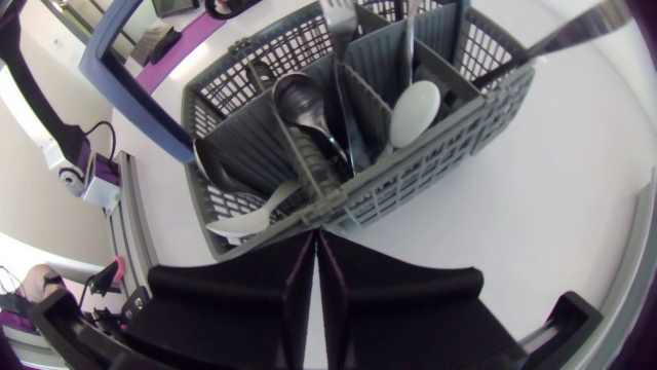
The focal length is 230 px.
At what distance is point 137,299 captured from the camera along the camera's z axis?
0.613 ft

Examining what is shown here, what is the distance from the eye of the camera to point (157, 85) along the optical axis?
0.438 m

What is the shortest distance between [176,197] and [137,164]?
0.173 metres

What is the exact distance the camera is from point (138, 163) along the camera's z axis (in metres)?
0.349

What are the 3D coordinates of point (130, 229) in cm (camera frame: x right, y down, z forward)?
(-26.2, 7.9, 24.0)

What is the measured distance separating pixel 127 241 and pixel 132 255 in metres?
0.027

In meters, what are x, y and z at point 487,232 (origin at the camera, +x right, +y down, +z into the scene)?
(0.148, 0.052, 0.162)

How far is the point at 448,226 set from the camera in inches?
6.93

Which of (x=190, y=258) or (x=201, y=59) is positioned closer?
(x=190, y=258)

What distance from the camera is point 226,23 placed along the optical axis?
44.5cm

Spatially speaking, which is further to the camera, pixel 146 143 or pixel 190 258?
pixel 146 143

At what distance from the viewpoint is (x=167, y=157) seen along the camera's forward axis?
31.9 centimetres

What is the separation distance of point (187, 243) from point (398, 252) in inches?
9.55

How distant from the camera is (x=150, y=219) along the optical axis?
28.6 cm

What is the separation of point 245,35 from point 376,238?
16.71 inches

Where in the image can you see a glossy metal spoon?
(299, 104)

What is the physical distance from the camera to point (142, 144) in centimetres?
36.7

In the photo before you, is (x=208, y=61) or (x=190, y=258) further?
(x=208, y=61)
